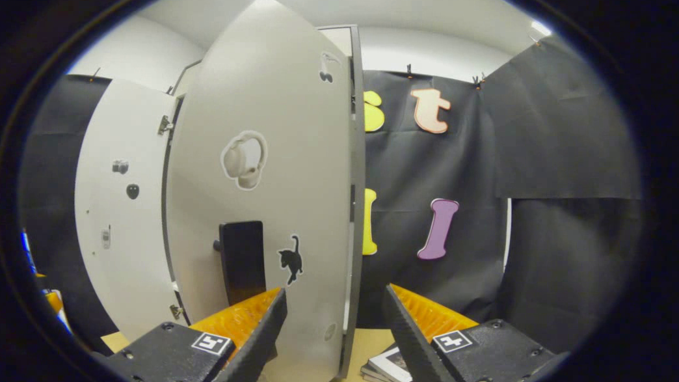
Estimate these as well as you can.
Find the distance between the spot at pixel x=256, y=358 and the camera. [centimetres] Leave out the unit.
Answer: 6.1
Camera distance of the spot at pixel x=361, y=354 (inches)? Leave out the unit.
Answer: 20.9
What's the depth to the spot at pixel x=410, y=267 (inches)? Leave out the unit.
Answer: 29.7
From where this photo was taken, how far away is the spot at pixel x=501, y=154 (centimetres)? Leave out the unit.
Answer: 66.4
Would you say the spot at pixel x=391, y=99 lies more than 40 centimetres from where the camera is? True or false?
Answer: true
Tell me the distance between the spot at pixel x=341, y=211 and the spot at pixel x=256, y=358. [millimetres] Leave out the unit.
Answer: 237
